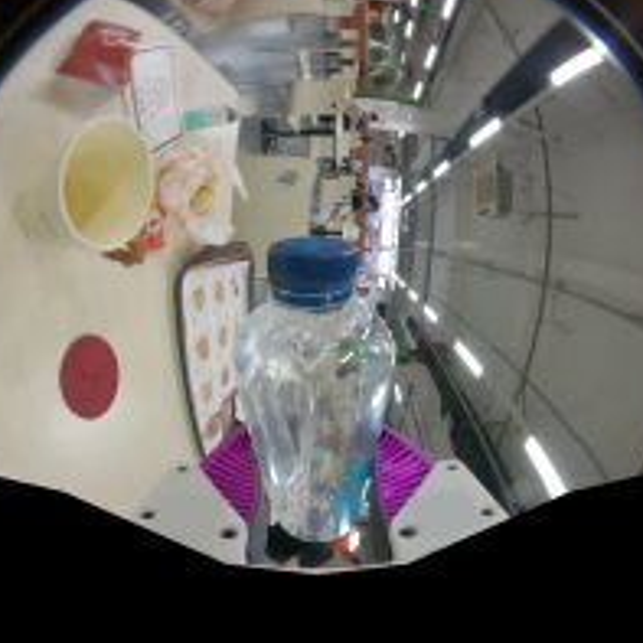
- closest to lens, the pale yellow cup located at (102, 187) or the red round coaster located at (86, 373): The pale yellow cup
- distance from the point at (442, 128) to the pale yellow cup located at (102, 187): 285 inches
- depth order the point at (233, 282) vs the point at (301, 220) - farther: The point at (301, 220)
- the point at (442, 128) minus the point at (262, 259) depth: 169 inches
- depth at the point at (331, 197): 134 inches
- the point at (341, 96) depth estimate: 64 inches
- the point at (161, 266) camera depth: 13 inches
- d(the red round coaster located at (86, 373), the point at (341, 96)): 89 inches
